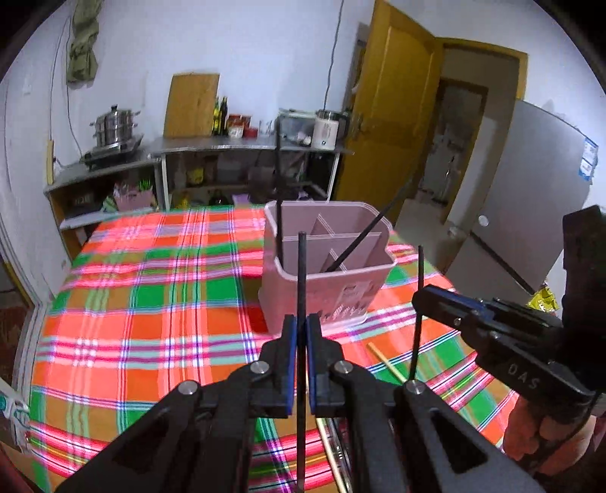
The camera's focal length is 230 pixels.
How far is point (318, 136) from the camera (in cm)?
122.2
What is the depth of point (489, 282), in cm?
84.7
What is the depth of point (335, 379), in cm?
7.5
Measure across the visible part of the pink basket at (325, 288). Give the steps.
Real span ≈ 16.6 cm
Edge pixels: (327, 201), (327, 328)
Span in pixels = 328 − 201 = 127 px
